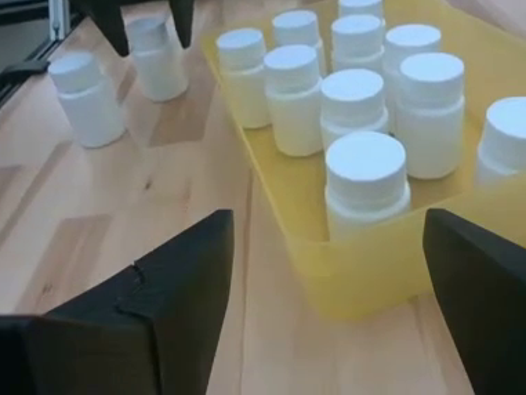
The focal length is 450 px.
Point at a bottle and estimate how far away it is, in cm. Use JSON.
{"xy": [431, 71], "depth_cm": 25.2}
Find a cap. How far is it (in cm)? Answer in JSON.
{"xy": [75, 71], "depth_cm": 33.8}
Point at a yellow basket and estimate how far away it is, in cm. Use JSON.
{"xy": [363, 275], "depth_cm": 19.3}
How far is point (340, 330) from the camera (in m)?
0.214
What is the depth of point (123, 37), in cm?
39.9
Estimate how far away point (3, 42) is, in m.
0.657
